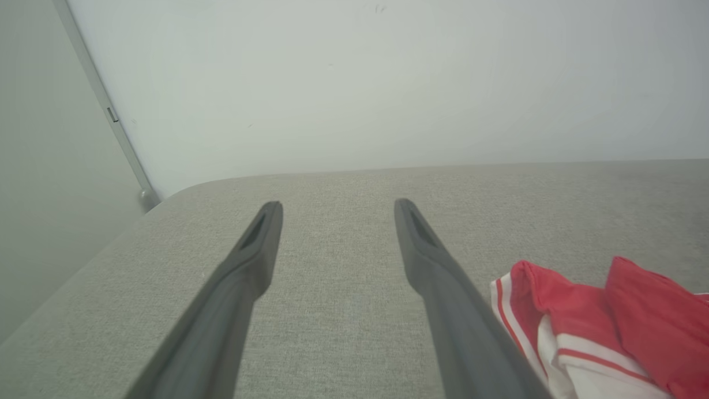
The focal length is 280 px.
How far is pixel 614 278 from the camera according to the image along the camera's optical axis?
186 millimetres

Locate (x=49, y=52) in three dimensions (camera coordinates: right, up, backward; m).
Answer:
(-0.630, 0.304, -0.528)

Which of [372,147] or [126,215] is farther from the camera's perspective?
[126,215]

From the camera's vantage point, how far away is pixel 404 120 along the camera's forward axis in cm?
62.3

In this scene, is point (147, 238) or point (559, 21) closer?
point (147, 238)

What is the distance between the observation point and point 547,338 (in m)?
0.179

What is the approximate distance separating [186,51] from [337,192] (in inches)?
19.58

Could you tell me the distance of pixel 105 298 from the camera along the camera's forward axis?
285mm

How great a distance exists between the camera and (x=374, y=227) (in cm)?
33.6

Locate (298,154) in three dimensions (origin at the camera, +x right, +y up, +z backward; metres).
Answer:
(-0.138, 0.113, -0.697)

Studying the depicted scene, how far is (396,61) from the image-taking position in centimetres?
56.4

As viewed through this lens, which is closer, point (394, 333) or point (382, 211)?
point (394, 333)

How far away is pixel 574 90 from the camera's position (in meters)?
0.560

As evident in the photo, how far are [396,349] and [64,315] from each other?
330mm

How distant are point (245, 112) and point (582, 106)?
0.742m

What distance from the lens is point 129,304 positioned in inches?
10.77

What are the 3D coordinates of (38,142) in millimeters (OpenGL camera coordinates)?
(-641, 115, -529)

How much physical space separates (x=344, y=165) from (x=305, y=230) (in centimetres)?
37.6

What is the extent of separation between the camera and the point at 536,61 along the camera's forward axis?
53.9 centimetres

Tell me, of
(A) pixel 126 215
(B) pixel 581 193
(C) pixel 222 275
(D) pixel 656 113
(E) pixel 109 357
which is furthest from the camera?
(A) pixel 126 215

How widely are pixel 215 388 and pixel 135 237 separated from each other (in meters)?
0.431

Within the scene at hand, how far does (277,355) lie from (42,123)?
2.338 feet

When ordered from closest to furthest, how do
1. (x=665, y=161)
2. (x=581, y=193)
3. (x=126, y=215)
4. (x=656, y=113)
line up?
(x=581, y=193) < (x=665, y=161) < (x=656, y=113) < (x=126, y=215)
